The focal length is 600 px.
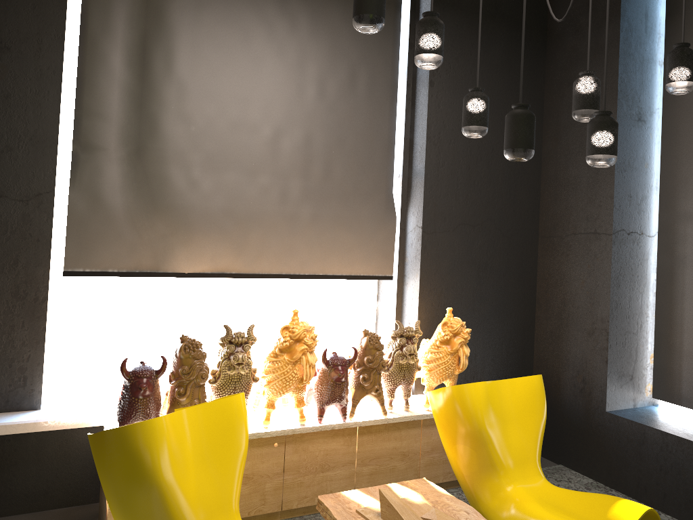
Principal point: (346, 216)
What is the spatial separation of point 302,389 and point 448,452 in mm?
859

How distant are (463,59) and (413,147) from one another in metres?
0.75

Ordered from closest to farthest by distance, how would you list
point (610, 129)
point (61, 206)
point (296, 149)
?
1. point (610, 129)
2. point (61, 206)
3. point (296, 149)

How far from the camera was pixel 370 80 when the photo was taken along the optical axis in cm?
428

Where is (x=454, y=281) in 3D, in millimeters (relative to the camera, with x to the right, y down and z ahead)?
(783, 469, 4343)

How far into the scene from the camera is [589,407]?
13.8 ft

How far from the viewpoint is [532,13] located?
4702 millimetres

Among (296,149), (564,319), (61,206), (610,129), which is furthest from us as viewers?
(564,319)

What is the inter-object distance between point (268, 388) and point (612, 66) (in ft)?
10.4

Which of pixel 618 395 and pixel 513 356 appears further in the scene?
pixel 513 356

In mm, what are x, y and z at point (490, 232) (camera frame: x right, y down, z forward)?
(1080, 120, 4496)

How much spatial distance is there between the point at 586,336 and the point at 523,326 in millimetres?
511

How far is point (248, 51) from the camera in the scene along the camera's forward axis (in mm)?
3868

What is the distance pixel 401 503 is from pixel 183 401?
1.18m

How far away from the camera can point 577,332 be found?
4.33 metres

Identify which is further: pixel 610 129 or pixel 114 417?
pixel 114 417

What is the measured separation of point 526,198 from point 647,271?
39.2 inches

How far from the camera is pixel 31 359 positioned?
3.30m

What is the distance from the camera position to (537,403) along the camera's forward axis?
325 centimetres

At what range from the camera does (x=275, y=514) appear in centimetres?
333

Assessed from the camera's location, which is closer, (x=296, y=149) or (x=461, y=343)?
(x=461, y=343)

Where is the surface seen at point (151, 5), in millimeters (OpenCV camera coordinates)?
(-1164, -1261, 3581)

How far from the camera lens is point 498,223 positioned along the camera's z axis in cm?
453
